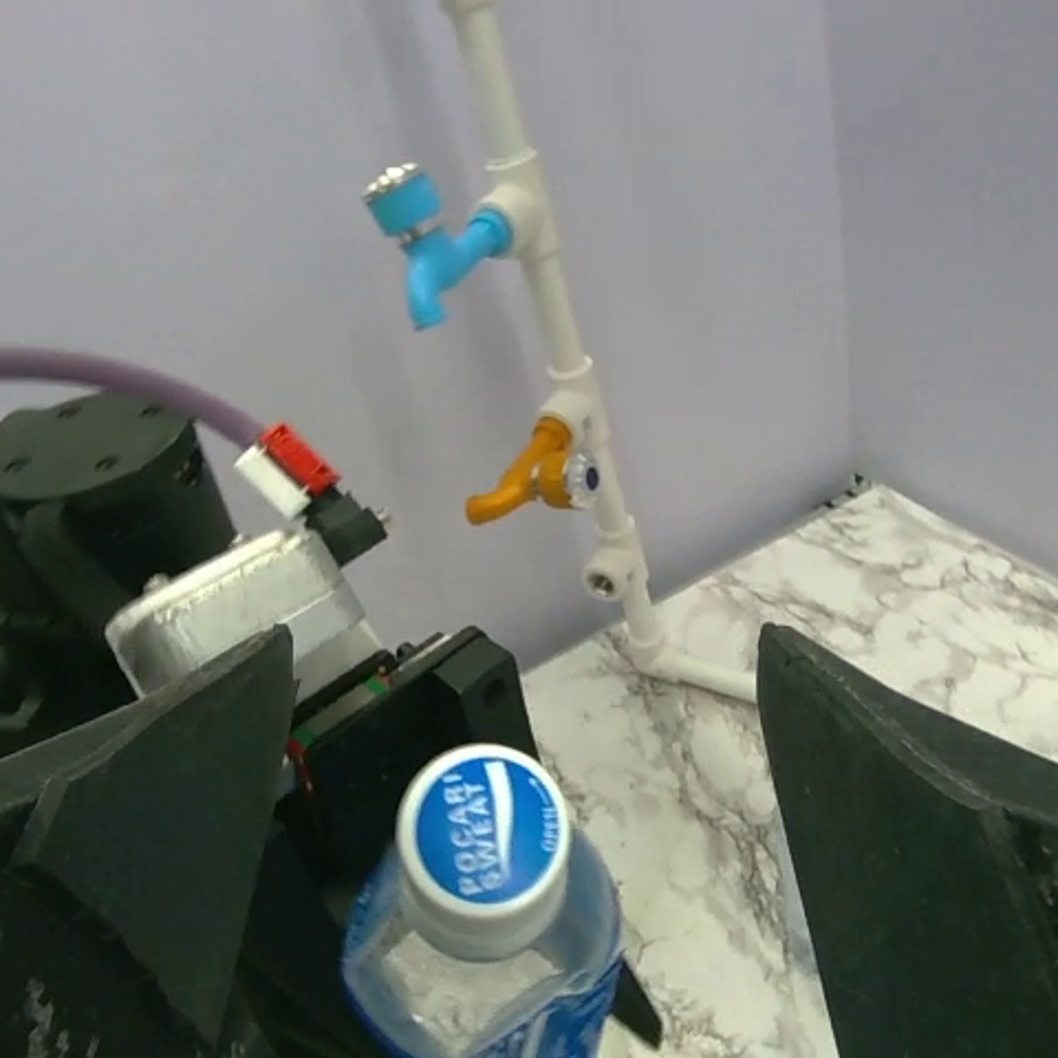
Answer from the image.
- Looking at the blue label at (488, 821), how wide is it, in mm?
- Roughly 24mm.
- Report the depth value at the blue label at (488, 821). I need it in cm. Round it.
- Roughly 15cm from the viewpoint.
